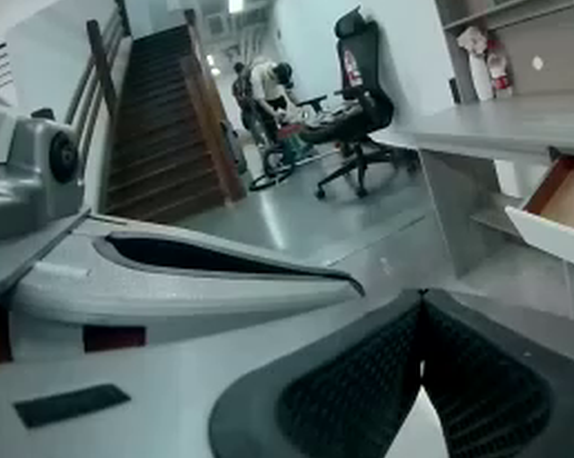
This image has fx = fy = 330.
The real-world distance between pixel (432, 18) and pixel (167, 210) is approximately 2.79 meters.
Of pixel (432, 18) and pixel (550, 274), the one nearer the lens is pixel (550, 274).
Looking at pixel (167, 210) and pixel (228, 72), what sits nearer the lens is pixel (167, 210).
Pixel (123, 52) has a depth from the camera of 4.41 meters.
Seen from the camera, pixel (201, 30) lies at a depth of 4.52 meters.
